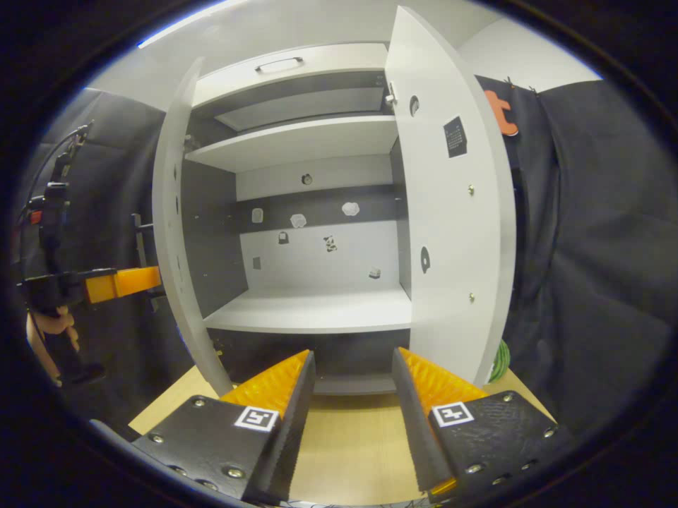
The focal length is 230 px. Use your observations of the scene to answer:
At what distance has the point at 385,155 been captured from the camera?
0.57 meters

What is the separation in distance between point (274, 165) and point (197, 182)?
241 mm

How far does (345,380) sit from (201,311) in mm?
383

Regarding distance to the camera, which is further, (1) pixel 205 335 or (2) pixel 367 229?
(2) pixel 367 229

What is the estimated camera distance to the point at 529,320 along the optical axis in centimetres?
72.2

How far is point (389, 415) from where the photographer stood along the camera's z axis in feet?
1.31

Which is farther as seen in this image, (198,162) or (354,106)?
(354,106)

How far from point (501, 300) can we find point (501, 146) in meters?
0.12

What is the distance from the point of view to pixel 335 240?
2.093 ft

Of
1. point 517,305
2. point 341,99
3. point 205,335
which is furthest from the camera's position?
point 517,305

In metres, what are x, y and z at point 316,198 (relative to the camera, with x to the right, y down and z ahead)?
(-0.063, -0.176, 0.617)

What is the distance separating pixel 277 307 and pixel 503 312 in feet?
1.58

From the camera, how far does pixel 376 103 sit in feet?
1.67

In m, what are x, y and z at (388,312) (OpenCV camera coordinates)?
(0.101, 0.137, 0.441)

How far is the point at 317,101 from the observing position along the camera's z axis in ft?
1.59

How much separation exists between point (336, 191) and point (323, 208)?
6.6 cm

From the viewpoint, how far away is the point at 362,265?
647 millimetres

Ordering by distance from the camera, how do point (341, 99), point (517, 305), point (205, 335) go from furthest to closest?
point (517, 305) > point (341, 99) > point (205, 335)

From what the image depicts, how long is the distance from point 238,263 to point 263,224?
0.15 m

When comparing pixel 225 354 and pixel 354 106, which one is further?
pixel 354 106

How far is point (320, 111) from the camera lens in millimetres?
559

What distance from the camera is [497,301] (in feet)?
0.41

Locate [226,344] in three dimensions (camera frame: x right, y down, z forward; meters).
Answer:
(-0.274, 0.244, 0.457)
